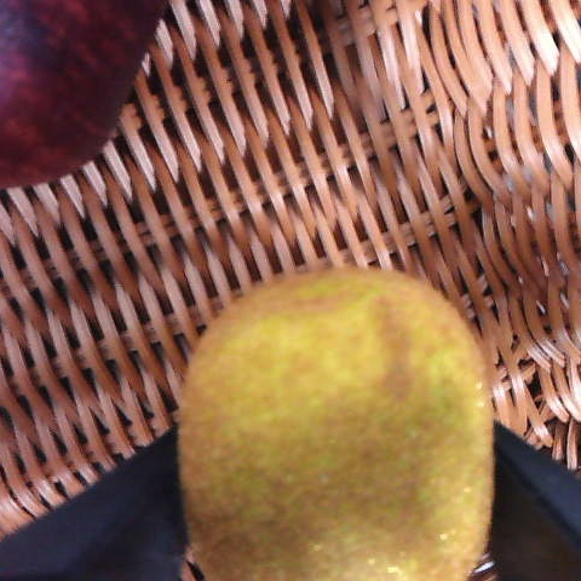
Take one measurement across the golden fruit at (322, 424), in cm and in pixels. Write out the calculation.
True size ≈ 5.0 cm
Edges: (179, 424), (493, 424)
Size in pixels = 493 - 179 = 314 px
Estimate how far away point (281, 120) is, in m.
0.121
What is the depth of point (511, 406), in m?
0.139
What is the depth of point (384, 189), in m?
0.126
